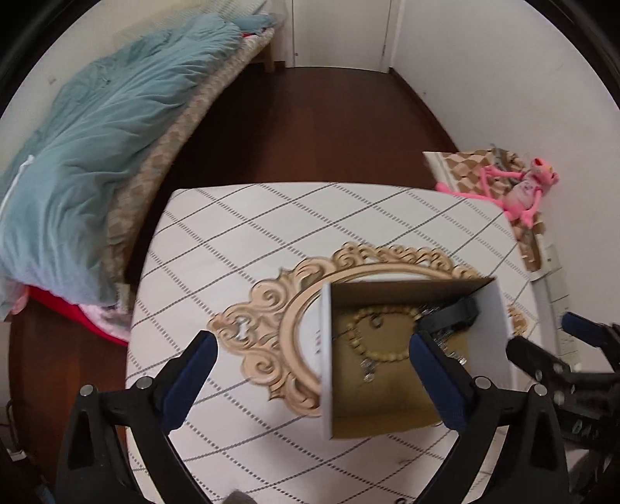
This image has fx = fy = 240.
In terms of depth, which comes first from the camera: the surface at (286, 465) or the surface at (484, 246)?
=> The surface at (286, 465).
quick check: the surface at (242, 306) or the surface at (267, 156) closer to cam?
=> The surface at (242, 306).
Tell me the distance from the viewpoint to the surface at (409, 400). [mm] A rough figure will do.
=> 201 millimeters.
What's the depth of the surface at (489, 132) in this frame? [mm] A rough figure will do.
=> 696 millimeters.
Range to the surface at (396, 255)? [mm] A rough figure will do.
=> 275 millimeters.
